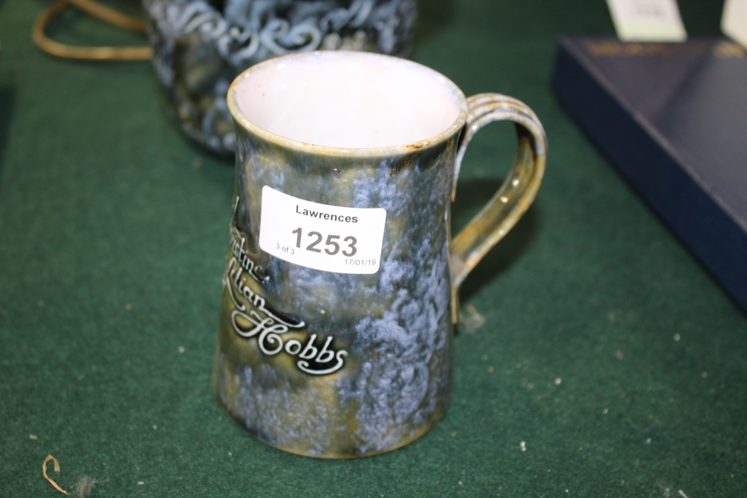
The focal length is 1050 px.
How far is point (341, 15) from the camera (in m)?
0.510
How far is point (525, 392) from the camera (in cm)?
45.3
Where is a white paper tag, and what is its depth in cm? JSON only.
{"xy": [320, 233], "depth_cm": 36.1}
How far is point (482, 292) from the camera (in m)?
0.514
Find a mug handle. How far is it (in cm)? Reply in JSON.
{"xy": [510, 187], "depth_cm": 41.8}
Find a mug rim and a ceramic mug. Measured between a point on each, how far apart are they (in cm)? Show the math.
Mug rim: pixel (345, 151), depth: about 34.7 cm
Ceramic mug: pixel (353, 245), depth: about 36.3 cm
Gap in the image plane: about 3.1 cm
Depth gap = 36.3 - 34.7 = 1.6 cm
Straight-line distance = sqrt(gap in the image plane^2 + depth gap^2) = sqrt(3.1^2 + 1.6^2) = 3.5 cm
